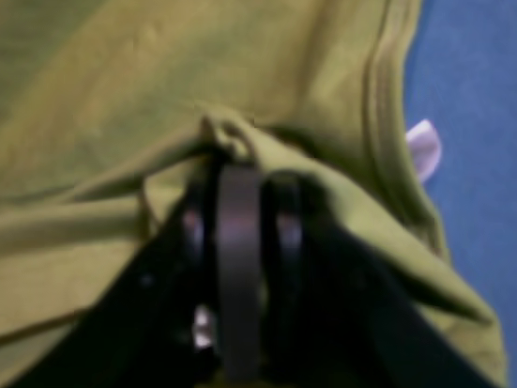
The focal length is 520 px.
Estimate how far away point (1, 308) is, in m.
0.147
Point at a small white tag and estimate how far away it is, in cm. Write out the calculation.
Pixel: (423, 139)
Opposite edges: (418, 123), (433, 174)
Size in the image = √((433 − 418)² + (174 − 123)²) = 53 px
Real size ≈ 1.4 cm
Distance from the camera = focal length × real size / size in the image = 520 × 1.4 / 53 = 13.7 cm
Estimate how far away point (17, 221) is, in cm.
14.5
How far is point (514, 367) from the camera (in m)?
0.130
